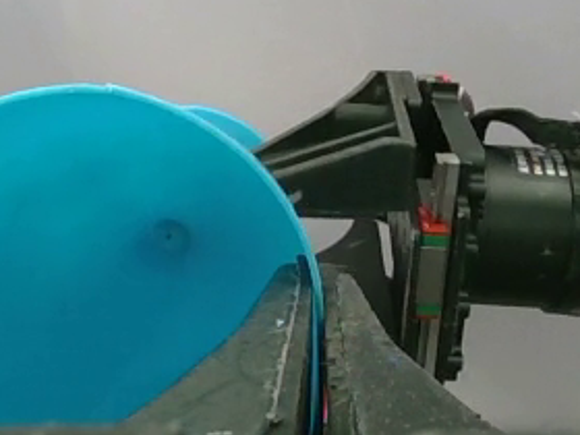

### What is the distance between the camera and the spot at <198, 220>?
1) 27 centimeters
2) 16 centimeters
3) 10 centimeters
2

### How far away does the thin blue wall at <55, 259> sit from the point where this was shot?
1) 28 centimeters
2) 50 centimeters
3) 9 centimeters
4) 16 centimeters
4

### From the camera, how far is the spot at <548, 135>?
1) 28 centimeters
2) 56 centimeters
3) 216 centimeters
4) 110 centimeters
1

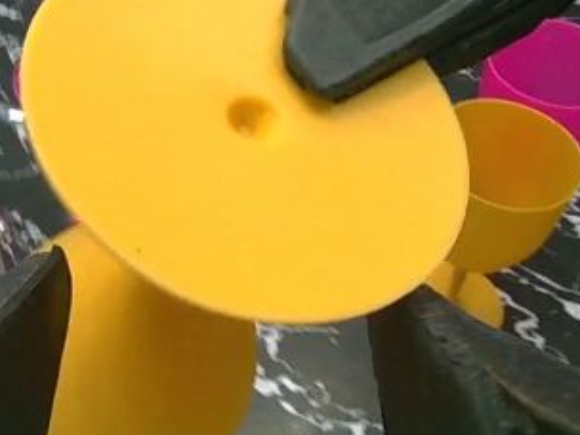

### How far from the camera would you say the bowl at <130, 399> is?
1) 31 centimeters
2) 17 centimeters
2

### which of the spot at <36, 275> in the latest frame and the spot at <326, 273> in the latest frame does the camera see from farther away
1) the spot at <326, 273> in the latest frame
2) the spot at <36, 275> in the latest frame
2

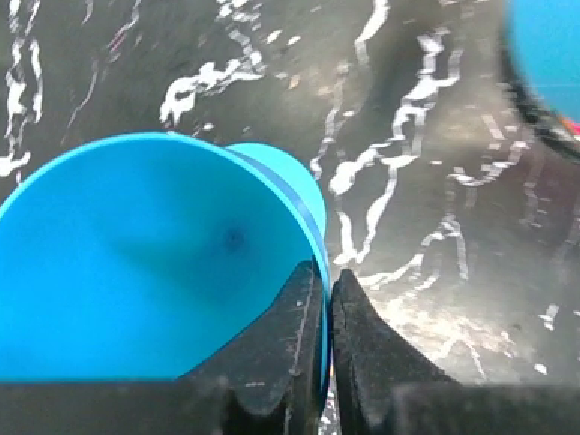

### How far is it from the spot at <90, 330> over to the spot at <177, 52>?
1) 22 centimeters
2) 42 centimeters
1

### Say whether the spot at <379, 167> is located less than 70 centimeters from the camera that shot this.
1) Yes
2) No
1

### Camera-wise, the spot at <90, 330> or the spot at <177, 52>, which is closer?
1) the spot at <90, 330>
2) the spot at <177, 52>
1

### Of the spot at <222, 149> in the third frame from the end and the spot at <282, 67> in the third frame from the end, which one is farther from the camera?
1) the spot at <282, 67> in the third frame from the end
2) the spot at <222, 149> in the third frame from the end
1

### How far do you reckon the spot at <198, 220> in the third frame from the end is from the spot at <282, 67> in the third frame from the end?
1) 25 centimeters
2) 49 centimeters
2

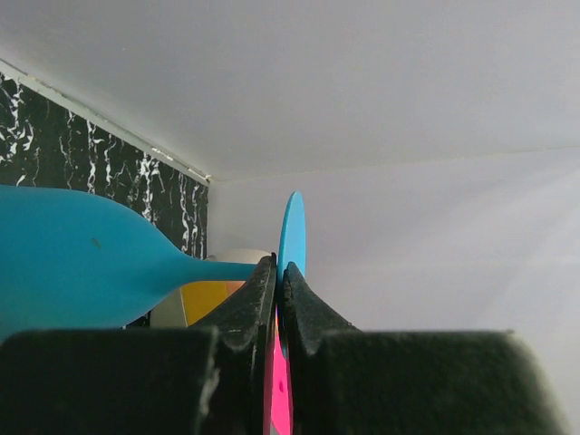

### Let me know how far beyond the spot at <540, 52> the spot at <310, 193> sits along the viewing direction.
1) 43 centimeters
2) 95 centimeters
1

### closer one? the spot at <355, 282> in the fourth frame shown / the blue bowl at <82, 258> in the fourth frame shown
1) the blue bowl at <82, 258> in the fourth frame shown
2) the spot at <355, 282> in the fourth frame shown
1

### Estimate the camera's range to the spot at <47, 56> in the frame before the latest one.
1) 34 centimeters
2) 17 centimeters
1

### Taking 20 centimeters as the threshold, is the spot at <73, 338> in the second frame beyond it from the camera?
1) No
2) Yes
1

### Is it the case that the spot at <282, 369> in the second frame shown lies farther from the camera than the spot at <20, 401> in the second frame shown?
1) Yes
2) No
1

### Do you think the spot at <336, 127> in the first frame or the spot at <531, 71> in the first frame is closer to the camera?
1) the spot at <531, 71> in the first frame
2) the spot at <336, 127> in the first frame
2

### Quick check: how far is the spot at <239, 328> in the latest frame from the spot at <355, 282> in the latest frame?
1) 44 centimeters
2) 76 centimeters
2

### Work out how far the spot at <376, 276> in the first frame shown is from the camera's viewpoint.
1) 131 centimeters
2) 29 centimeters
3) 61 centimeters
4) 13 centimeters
2

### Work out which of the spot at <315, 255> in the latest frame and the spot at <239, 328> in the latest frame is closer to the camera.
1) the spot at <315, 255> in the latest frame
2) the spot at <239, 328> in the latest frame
2

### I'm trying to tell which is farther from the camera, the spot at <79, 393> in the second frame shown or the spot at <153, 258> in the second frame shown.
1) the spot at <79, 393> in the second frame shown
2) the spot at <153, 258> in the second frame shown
1

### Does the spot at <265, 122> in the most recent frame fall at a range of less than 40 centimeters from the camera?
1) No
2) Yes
1

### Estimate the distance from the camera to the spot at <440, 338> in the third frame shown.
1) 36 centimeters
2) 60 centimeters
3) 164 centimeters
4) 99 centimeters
1

